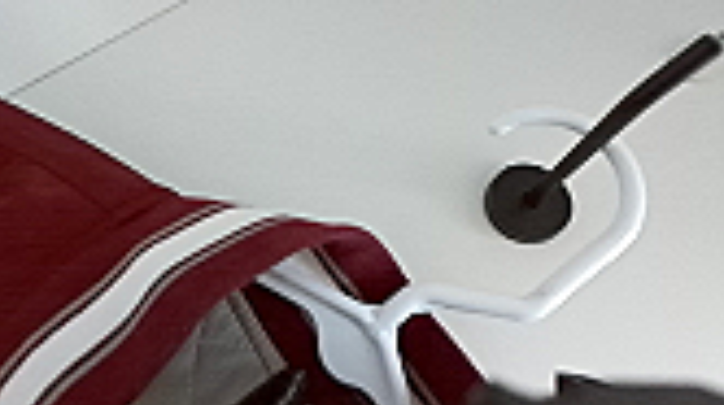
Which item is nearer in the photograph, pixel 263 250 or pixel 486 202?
pixel 263 250

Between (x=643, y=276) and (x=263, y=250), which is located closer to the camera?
(x=263, y=250)

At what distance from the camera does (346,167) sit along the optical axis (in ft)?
0.74

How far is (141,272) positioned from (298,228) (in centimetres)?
5.0

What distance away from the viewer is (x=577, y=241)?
0.21 m

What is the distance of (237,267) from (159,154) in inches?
5.63

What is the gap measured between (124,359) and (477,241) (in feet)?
0.55

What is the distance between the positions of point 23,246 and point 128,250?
0.04m

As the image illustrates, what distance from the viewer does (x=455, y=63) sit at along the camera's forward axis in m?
0.26

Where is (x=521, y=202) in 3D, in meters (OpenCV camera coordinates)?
(0.087, 0.000, 0.214)

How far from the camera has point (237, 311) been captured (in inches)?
5.69

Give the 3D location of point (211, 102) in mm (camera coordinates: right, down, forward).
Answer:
(-91, -61, 237)

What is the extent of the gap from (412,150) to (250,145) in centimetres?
9.4

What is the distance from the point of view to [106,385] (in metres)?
0.10

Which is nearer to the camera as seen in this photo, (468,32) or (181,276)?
(181,276)

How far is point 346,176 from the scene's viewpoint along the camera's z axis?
222 mm

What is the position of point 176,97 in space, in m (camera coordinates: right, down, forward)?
(-0.112, -0.063, 0.237)

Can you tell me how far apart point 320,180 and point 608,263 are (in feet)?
0.53

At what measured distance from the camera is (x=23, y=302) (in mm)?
119

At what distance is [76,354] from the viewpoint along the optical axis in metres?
0.11

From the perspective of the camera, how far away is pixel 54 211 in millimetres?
131
